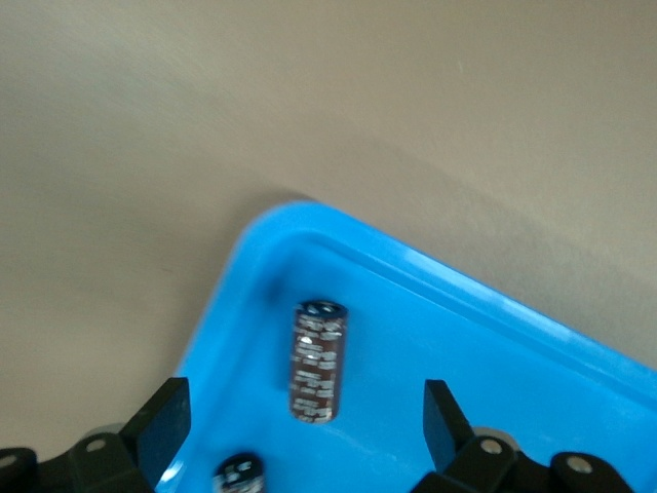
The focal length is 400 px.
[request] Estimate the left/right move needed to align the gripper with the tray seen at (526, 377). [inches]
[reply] Looks like 5.0 inches to the right.
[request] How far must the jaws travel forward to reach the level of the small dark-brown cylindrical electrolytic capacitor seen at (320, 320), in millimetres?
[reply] Still 41 millimetres.
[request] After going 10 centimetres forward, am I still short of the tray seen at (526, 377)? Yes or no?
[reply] No
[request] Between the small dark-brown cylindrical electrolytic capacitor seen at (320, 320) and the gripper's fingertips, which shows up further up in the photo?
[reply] The small dark-brown cylindrical electrolytic capacitor seen at (320, 320) is further up in the photo.
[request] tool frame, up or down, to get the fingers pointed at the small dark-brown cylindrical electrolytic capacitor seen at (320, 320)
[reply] The gripper should go up.
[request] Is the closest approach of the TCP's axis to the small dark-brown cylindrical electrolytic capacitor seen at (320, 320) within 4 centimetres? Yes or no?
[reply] Yes
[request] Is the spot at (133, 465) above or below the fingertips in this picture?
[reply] The spot at (133, 465) appears below the fingertips in the picture.
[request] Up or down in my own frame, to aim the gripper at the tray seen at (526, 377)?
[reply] Move the gripper down.
